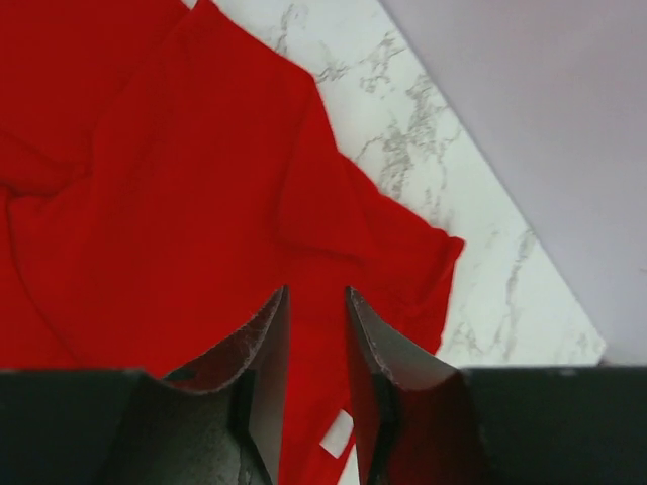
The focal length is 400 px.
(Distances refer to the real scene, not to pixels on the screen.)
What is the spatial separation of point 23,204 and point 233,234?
0.094m

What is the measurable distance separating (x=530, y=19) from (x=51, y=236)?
10.17 inches

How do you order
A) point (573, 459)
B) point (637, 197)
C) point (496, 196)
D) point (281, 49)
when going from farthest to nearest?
point (496, 196), point (637, 197), point (281, 49), point (573, 459)

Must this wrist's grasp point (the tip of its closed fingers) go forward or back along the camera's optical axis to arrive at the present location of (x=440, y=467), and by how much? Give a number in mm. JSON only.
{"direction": "back", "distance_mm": 106}

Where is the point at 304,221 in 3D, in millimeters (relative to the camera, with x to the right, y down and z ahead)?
(-10, -12, 228)

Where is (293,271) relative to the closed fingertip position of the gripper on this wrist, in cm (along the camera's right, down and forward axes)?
(-1.5, -0.4, 8.3)

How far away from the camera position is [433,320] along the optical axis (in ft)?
0.913

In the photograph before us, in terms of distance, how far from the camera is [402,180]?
274mm

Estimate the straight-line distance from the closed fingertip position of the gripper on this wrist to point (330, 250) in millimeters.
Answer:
90

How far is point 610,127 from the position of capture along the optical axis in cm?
22.4

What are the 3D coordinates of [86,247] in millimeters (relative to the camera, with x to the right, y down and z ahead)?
(-111, 2, 185)

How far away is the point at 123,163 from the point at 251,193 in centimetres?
6.4

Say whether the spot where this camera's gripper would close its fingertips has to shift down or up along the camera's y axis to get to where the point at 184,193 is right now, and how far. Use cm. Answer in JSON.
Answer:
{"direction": "up", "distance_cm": 4.6}

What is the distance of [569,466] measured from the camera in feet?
0.096

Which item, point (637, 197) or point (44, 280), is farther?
point (637, 197)

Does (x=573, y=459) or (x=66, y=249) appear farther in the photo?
(x=66, y=249)

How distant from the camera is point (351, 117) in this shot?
9.81 inches

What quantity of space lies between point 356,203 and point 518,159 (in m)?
0.138

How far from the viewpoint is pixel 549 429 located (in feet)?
0.102

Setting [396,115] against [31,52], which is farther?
[396,115]

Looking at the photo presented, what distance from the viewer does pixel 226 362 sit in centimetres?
8.1

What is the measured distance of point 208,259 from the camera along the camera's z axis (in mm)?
213

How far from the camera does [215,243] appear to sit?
212 millimetres

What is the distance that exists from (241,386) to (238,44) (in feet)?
0.635

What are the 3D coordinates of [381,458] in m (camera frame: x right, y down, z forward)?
(0.010, 0.036, 0.065)

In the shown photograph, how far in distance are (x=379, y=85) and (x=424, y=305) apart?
0.150m

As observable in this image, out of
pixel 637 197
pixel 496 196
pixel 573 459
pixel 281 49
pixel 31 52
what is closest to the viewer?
pixel 573 459
